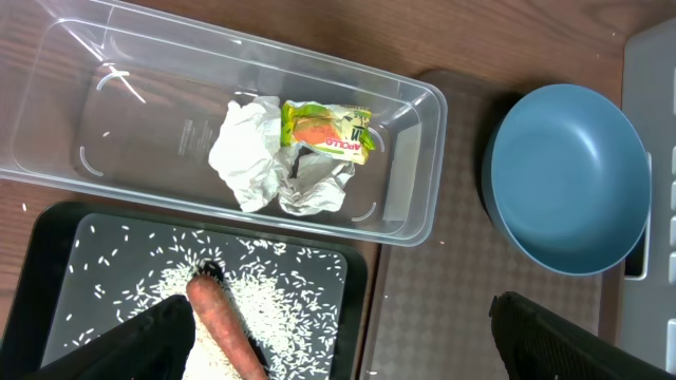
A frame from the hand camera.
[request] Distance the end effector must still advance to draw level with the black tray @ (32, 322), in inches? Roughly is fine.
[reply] 5in.
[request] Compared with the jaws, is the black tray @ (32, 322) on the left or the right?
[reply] Left.
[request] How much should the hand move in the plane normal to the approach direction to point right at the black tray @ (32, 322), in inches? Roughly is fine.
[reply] Left by 10in; down by 6in.
